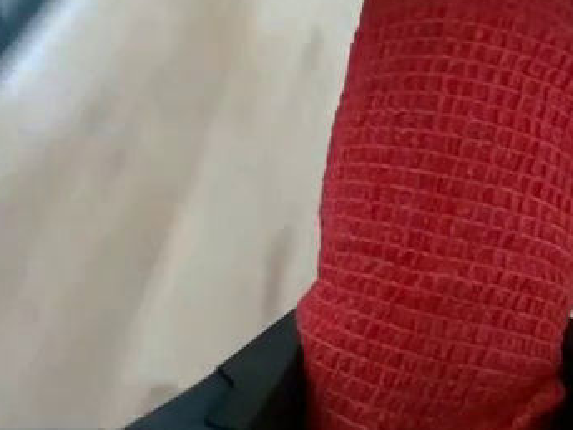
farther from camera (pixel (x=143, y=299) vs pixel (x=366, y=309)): Pixel (x=143, y=299).
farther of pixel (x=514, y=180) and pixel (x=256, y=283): Pixel (x=256, y=283).
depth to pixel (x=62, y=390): 167 millimetres.
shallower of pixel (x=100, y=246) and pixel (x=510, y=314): Pixel (x=510, y=314).
